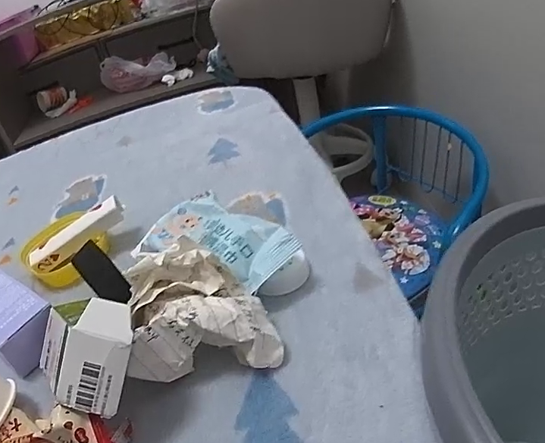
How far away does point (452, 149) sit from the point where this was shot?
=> Roughly 79.2 centimeters.
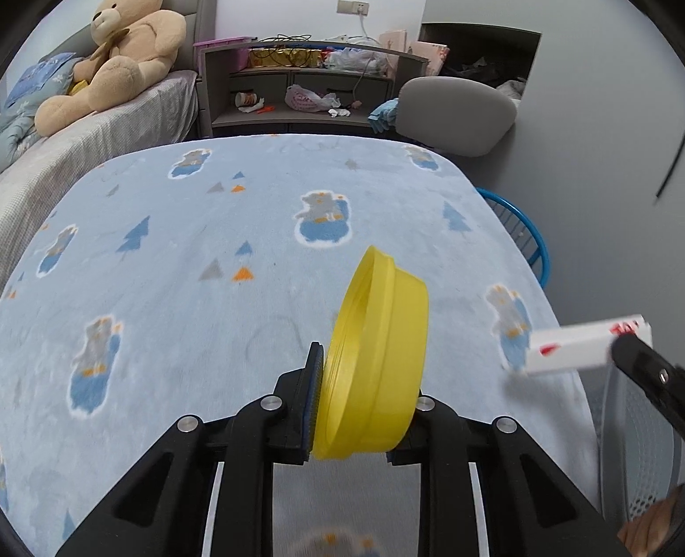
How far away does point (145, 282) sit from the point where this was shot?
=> Roughly 18.5 centimeters.
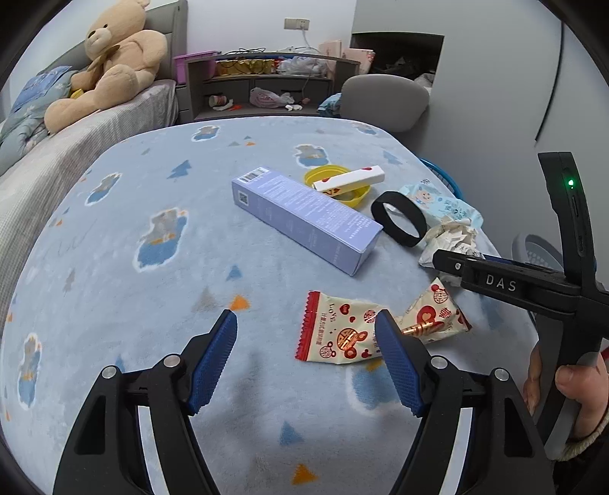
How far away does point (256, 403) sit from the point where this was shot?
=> Roughly 12.6 centimeters.
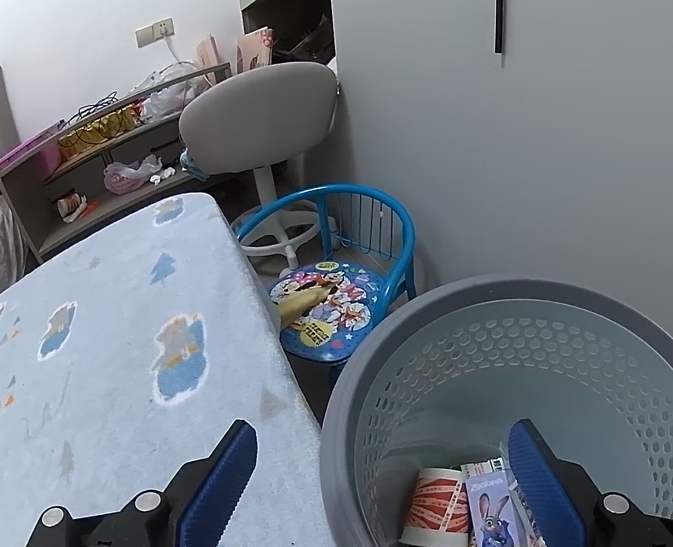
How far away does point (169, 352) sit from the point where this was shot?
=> Roughly 27.3 centimeters.
